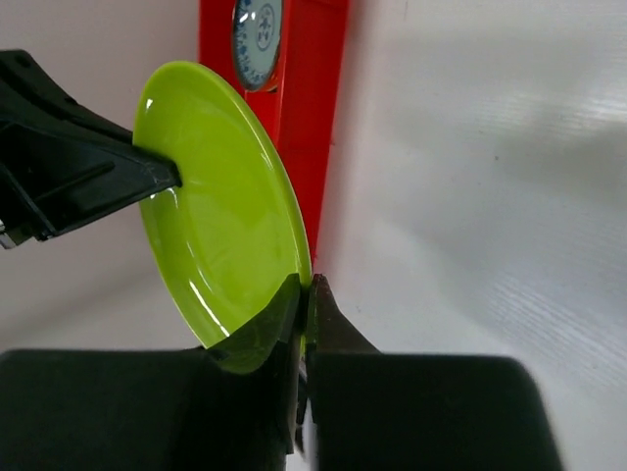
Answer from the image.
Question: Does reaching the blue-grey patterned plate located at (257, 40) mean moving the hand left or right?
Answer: left

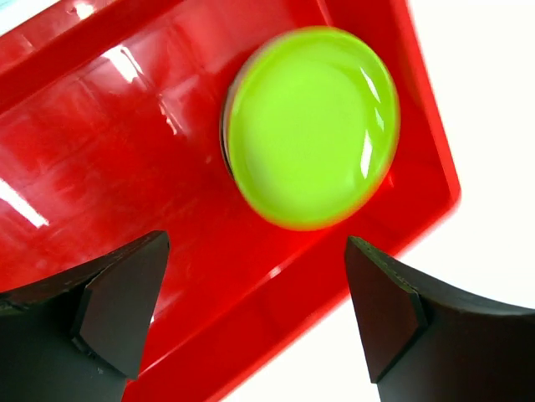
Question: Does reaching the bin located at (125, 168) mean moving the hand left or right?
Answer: left

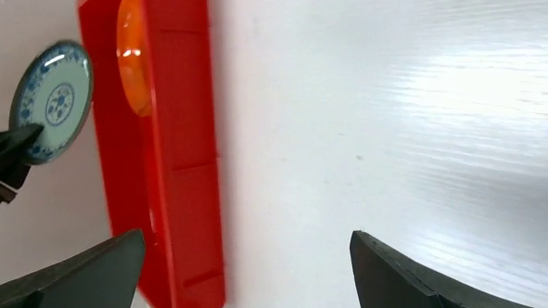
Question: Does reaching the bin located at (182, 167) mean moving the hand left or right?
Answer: left

